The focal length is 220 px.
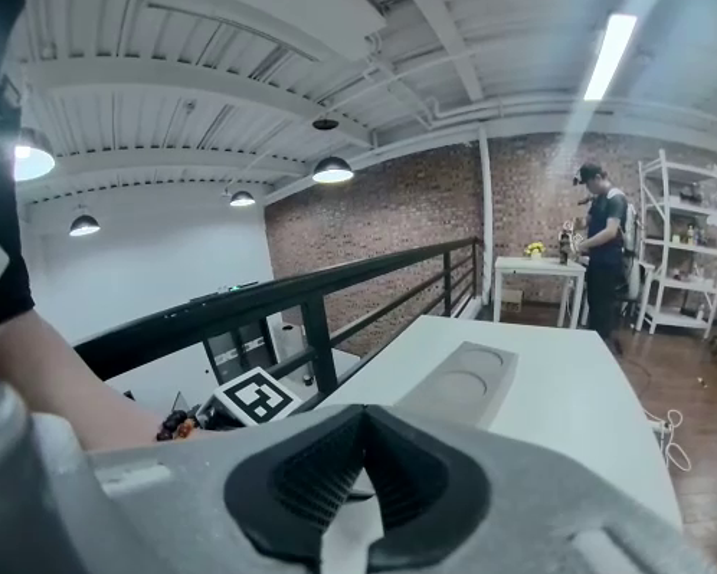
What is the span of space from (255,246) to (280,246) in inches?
26.49

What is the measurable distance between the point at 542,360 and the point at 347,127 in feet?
12.083

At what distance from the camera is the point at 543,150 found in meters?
2.049

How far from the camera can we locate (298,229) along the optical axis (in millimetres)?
5179

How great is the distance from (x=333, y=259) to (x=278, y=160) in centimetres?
237.5

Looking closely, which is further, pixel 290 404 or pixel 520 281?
pixel 520 281

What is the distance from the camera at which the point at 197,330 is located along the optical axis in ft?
1.211

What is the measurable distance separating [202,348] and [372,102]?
594.4 cm

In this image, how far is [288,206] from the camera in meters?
5.251

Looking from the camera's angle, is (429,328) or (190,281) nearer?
(429,328)

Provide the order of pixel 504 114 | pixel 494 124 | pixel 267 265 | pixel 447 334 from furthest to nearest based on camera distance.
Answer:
pixel 267 265, pixel 494 124, pixel 504 114, pixel 447 334

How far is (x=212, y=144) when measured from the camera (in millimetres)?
2844

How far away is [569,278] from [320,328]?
250.6 cm

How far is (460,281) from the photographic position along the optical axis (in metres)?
2.128

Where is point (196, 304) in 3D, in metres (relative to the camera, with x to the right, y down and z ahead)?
(-0.316, 0.030, 0.370)

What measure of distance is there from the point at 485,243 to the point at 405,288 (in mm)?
1513

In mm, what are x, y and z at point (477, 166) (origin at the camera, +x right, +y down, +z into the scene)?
(1661, -1736, 2649)

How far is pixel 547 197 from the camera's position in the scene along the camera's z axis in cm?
216.7

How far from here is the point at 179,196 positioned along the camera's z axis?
12.979 feet

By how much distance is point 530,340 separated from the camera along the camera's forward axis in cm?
50.6

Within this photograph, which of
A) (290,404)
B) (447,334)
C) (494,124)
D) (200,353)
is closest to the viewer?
(290,404)

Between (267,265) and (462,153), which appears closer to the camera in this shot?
(462,153)

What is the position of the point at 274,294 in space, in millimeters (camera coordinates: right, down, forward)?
(-201, 16, 503)
